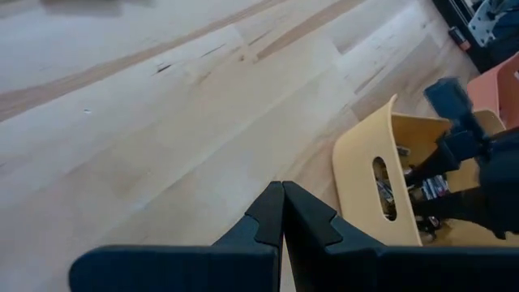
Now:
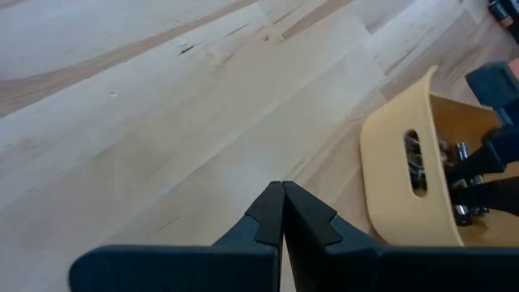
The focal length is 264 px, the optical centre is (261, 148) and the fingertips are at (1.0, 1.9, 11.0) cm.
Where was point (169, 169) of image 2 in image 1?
[144, 184]
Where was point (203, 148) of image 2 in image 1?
[179, 163]
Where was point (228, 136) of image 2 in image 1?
[204, 152]
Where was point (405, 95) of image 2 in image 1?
[372, 119]
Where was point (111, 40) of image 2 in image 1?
[89, 58]
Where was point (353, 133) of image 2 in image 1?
[325, 148]
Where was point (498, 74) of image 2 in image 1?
[451, 89]
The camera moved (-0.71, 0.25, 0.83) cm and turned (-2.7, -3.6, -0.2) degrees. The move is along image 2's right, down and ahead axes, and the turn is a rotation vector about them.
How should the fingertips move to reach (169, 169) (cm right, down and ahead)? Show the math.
Same point in image 1: (144, 184)
Lens distortion: small
Corrected for the turn = (144, 184) rotated by (2.7, 3.6, 0.2) degrees = (164, 170)
Parallax in x = 164 − 169 = -5 px, too small to triangulate
Estimated depth ≈ 17.3 cm
Right of the camera = (x − centre x) × depth / focal length = (169 − 261) × 17.3 / 264 = -6.0 cm
Down from the camera = (y − centre y) × depth / focal length = (169 − 148) × 17.3 / 264 = 1.4 cm
From the fingertips = (right, down, depth) − fingertips = (-6.0, 1.4, 17.3) − (1.0, 1.9, 11.0) = (-7.0, -0.5, 6.3) cm
Between the fingers? no
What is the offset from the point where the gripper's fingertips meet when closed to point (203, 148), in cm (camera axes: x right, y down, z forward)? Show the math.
Same point in image 1: (179, 163)
Lens distortion: small
Corrected for the turn = (179, 163) rotated by (2.7, 3.6, 0.2) degrees = (197, 150)
Parallax in x = 197 − 203 = -6 px, too small to triangulate
Estimated depth ≈ 18.6 cm
Right of the camera = (x − centre x) × depth / focal length = (203 − 261) × 18.6 / 264 = -4.1 cm
Down from the camera = (y − centre y) × depth / focal length = (148 − 148) × 18.6 / 264 = 0.0 cm
From the fingertips = (right, down, depth) − fingertips = (-4.1, 0.0, 18.6) − (1.0, 1.9, 11.0) = (-5.1, -1.9, 7.6) cm
Between the fingers? no
